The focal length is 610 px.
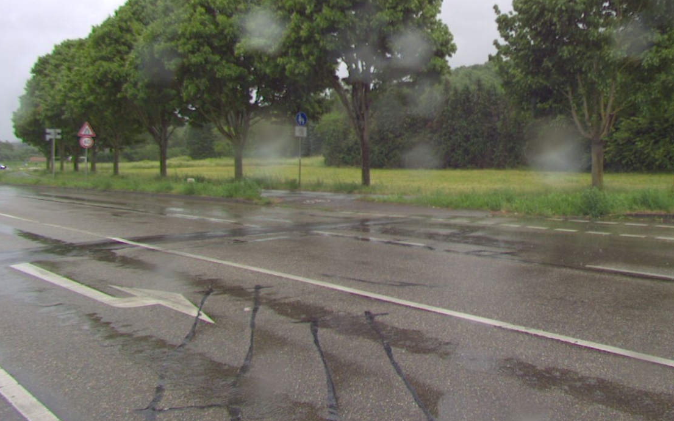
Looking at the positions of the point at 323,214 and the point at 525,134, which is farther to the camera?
the point at 525,134

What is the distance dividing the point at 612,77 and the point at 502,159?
108 ft

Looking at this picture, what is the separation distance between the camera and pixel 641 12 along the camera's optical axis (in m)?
17.9

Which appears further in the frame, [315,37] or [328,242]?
[315,37]

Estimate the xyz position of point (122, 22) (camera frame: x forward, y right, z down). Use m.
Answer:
(37.27, -12.59, -10.95)

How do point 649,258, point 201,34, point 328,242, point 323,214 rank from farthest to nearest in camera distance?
point 201,34 → point 323,214 → point 649,258 → point 328,242

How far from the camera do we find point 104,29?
37.1 metres

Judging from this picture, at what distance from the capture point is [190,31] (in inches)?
1081

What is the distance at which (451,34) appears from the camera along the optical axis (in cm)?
2306

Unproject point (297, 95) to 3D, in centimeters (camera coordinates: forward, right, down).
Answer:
(2952, -184, -541)

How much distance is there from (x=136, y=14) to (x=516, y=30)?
26.2 metres

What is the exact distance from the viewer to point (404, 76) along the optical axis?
82.9ft

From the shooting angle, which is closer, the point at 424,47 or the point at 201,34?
the point at 424,47

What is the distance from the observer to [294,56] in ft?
74.7

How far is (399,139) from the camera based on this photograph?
68.6 meters

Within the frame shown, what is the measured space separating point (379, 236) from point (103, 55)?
3033 cm

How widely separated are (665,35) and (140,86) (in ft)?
80.6

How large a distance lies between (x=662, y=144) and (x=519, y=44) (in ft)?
88.8

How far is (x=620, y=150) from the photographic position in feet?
145

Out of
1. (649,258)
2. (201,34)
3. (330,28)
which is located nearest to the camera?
(649,258)

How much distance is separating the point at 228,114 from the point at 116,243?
72.4 ft

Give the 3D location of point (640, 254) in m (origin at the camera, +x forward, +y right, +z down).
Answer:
(14.41, 7.51, 1.09)

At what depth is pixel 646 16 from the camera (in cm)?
1801
